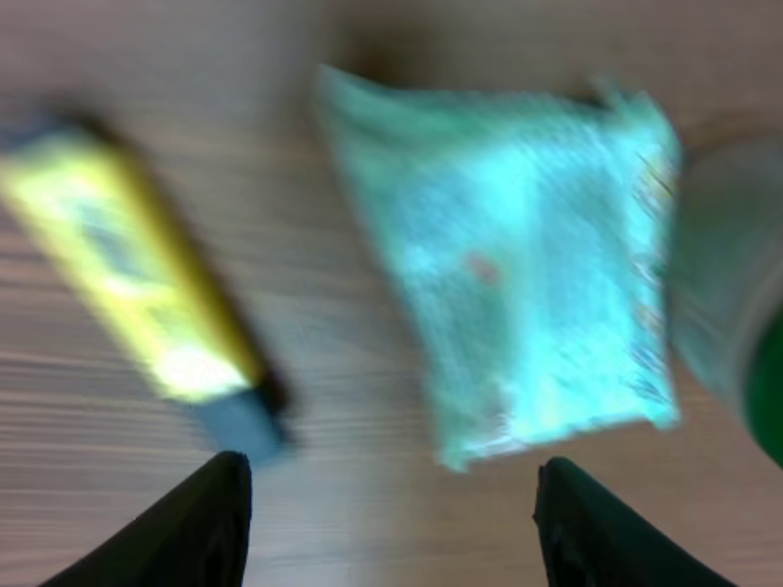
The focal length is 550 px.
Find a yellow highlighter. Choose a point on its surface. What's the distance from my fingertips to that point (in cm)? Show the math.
Where the fingertips would meet: at (398, 482), depth ≈ 9.5 cm
Yellow highlighter: at (71, 183), depth ≈ 13.1 cm
Ahead = object depth - fingertip depth = 13.1 - 9.5 = 3.6 cm
Right of the fingertips ≈ -7.9 cm
Down from the fingertips ≈ -5.9 cm
Straight-line distance = sqrt(ahead^2 + right^2 + down^2) = sqrt(3.6^2 + (-7.9)^2 + (-5.9)^2) = 10.5 cm
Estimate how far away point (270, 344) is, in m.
0.168
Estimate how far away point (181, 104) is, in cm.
13.2
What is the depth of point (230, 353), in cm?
15.9
